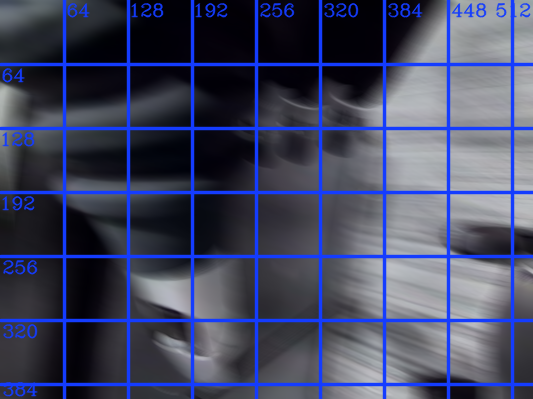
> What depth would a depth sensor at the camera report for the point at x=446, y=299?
51.4 centimetres.
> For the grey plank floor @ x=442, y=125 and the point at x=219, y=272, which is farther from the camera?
The grey plank floor @ x=442, y=125.
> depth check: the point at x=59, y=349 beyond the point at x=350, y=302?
No.
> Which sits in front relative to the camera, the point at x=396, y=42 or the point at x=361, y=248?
The point at x=396, y=42.
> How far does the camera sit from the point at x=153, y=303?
6.7 centimetres.
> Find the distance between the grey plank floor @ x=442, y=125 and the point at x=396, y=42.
64.1 centimetres.
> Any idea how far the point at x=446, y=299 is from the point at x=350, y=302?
19.9 centimetres.
